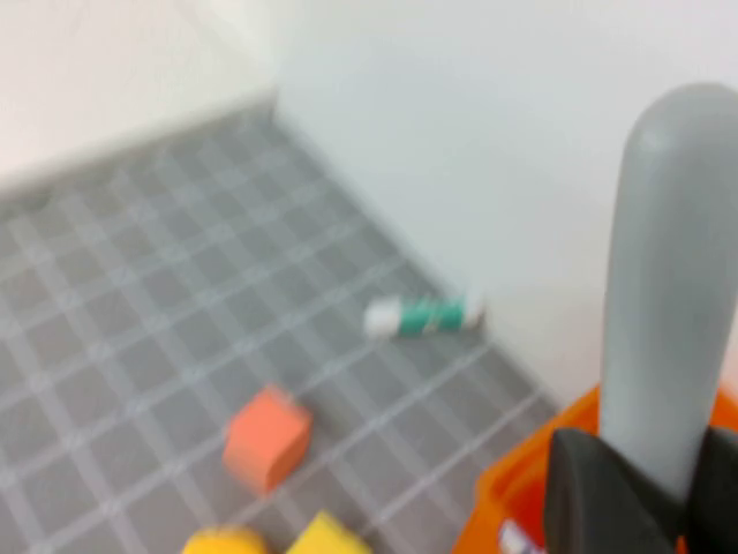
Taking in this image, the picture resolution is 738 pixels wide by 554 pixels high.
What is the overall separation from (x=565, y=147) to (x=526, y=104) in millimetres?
37

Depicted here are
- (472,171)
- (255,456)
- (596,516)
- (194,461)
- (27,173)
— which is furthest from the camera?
(27,173)

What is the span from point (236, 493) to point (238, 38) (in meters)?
0.448

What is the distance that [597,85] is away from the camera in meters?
0.383

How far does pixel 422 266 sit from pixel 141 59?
33.6cm

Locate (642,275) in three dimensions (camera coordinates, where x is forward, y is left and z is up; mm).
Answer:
(91, -36, 2)

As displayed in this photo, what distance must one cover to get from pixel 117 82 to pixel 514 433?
45.9cm

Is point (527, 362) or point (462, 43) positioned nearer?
point (462, 43)

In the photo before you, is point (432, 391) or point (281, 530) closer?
point (281, 530)

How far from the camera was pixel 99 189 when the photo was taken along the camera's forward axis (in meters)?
0.571

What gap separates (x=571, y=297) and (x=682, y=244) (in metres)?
0.384

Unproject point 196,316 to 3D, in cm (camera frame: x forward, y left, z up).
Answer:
(50.6, 12.3, -1.8)

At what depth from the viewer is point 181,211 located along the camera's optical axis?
0.569 meters

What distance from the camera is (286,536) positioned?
0.413 m

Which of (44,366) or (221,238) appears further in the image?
(221,238)

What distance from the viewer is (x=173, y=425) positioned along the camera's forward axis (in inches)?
17.65

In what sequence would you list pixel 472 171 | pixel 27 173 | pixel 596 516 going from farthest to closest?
pixel 27 173
pixel 472 171
pixel 596 516

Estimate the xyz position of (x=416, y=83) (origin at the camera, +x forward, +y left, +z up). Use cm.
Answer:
(49.8, -3.6, 14.8)

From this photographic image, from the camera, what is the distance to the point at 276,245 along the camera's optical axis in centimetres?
56.0

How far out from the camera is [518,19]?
410 millimetres

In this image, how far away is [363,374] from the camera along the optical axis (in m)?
0.495

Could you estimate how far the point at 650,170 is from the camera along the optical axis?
0.085 m

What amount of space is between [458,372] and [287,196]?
0.701 feet
